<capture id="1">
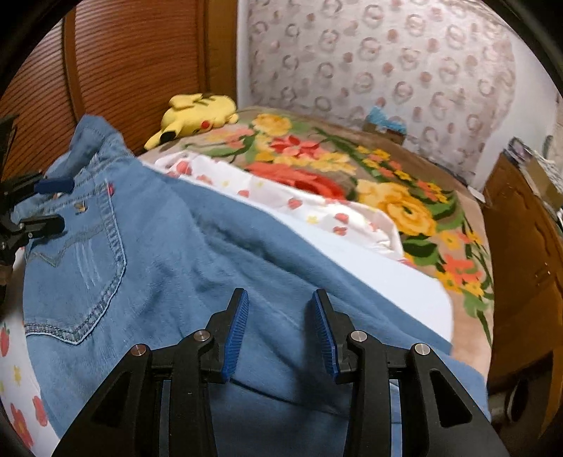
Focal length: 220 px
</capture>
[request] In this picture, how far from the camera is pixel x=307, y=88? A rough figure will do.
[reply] It's roughly 1.6 m from the lens.
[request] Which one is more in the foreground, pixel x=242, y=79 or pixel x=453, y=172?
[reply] Pixel x=453, y=172 is closest.
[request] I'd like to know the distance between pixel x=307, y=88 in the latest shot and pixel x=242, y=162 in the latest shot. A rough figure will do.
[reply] I'd say 1.4 m.
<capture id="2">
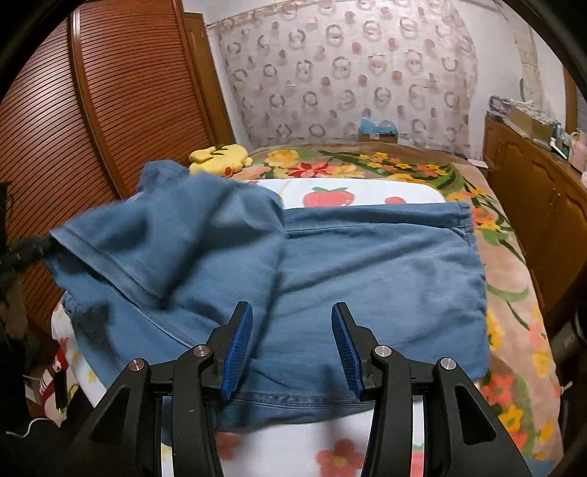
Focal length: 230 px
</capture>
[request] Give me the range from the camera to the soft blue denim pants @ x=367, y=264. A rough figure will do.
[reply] The depth is 0.2 m.
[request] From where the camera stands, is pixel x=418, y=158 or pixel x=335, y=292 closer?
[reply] Pretty sure it's pixel x=335, y=292.
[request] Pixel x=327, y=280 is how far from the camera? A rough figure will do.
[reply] 0.2 m, roughly.
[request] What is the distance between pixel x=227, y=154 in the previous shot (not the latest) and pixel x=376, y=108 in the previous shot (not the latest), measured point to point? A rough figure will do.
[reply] It comes to 1.4 m.
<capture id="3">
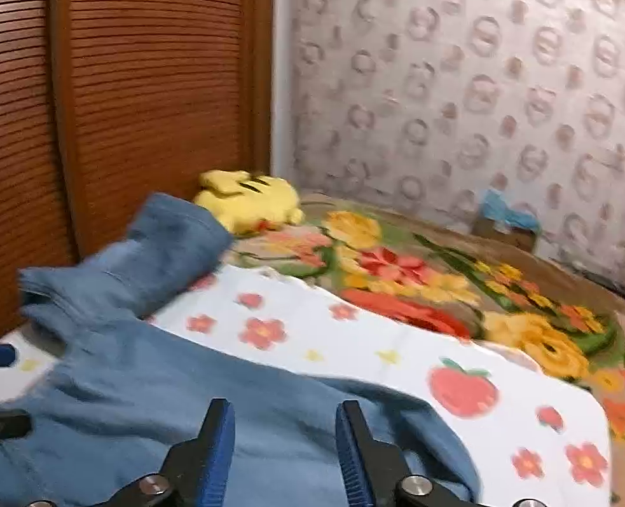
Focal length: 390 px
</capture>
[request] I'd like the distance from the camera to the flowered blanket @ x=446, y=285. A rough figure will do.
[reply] Around 1.1 m.
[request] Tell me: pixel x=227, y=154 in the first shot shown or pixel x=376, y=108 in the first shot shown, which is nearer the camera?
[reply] Looks like pixel x=227, y=154 in the first shot shown.
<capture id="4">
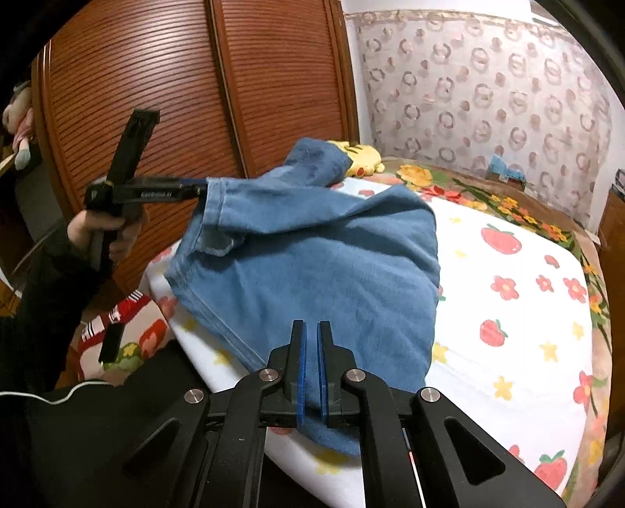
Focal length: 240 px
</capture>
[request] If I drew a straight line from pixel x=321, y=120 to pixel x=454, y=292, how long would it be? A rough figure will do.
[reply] approx 1.1 m
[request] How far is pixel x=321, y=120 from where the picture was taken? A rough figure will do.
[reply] Looks like 1.1 m.
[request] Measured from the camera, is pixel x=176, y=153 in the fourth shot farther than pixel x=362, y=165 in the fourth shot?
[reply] no
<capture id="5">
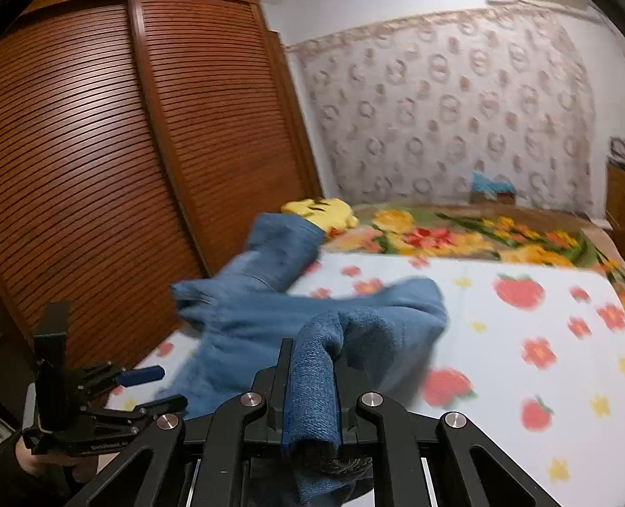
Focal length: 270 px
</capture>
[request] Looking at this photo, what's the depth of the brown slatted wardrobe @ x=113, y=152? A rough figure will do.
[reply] Its depth is about 0.6 m.
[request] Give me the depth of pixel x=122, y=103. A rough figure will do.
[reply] About 0.6 m from the camera.
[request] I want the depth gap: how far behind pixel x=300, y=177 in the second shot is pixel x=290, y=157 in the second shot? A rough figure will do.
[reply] Roughly 0.2 m farther from the camera.
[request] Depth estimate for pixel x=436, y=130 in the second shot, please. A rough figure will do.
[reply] It's about 1.4 m away.
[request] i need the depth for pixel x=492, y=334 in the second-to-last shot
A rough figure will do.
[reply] Pixel x=492, y=334 in the second-to-last shot sits about 0.2 m away.
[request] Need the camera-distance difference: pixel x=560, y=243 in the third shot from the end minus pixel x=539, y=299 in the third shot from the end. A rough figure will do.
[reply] 0.7 m more distance.
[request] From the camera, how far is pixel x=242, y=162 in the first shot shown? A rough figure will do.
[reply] Its depth is about 0.7 m.
